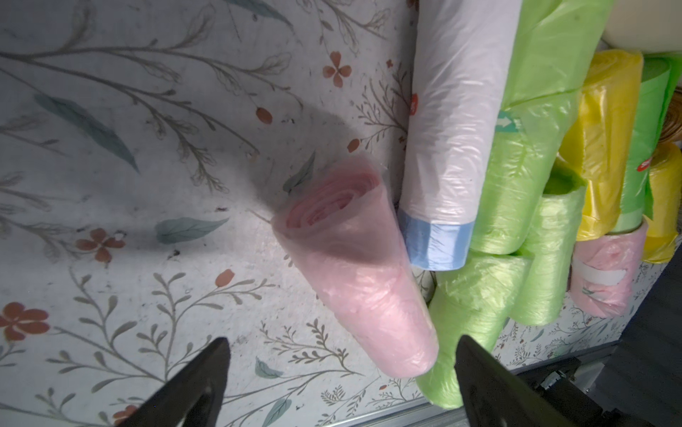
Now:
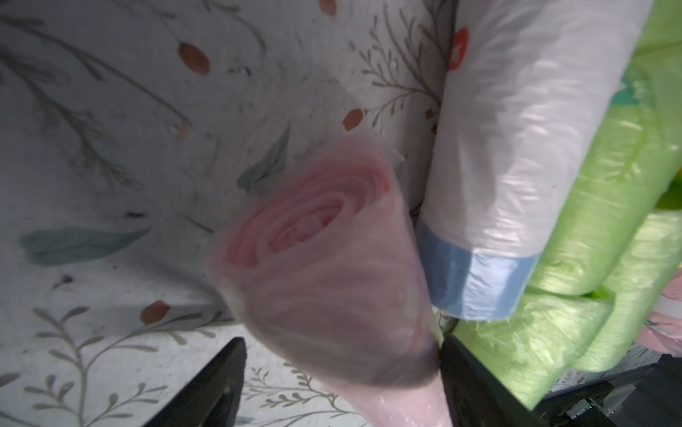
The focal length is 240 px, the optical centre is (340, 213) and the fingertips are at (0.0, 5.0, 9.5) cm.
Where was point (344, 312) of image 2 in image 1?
[356, 257]
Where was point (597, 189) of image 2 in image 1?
[505, 182]
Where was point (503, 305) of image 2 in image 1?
[455, 259]
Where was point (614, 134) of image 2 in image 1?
[509, 149]
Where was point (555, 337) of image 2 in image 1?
[496, 286]
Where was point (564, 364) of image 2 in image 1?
[505, 306]
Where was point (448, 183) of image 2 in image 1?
[413, 182]
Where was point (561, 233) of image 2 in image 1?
[488, 211]
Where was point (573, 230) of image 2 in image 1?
[495, 209]
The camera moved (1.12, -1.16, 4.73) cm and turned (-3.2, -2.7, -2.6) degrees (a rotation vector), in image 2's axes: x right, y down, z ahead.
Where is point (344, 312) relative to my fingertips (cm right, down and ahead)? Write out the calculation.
In image 1: (356, 257)
Lens distortion: small
Without the rotation = (356, 257) rotated by (3.2, 2.7, 2.6) degrees = (366, 244)
Shift in y = 244 - 312 = -68 px
Pixels from centre = 244 - 213 = 31 px
Depth = (focal length * move down - pixels from centre * move ahead) / shift = (240 * (-1.16) - 31 * 4.73) / (-68) = (-278.4 - 146.63) / (-68) = -425.03 / (-68) = 6.3 cm
Right of the camera ~ 0.1 cm
Down from the camera ~ 2.4 cm
Offset = (right, down, depth) - fingertips = (0.1, 2.4, 6.3) - (0.0, 5.0, 9.5) = (0.1, -2.6, -3.2) cm
Would closing now pinch that exact spot? no
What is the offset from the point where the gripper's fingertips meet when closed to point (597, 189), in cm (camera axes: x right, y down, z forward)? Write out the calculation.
In image 1: (505, 182)
Lens distortion: small
Without the rotation = (505, 182) rotated by (3.2, 2.7, 2.6) degrees = (525, 175)
Shift in x = 525 - 597 = -72 px
Pixels from centre = 525 - 340 = 185 px
Depth = (focal length * move right - pixels from centre * move ahead) / shift = (240 * 1.12 - 185 * 4.73) / (-72) = (268.8 - 875.05) / (-72) = -606.25 / (-72) = 8.4 cm
Right of the camera = (x - centre x) * depth / focal length = (597 - 340) * 8.4 / 240 = 9.0 cm
Down from the camera = (y - centre y) * depth / focal length = (189 - 213) * 8.4 / 240 = -0.8 cm
Offset = (right, down, depth) - fingertips = (9.0, -0.8, 8.4) - (0.0, 5.0, 9.5) = (9.0, -5.8, -1.1) cm
Would closing now pinch that exact spot? no
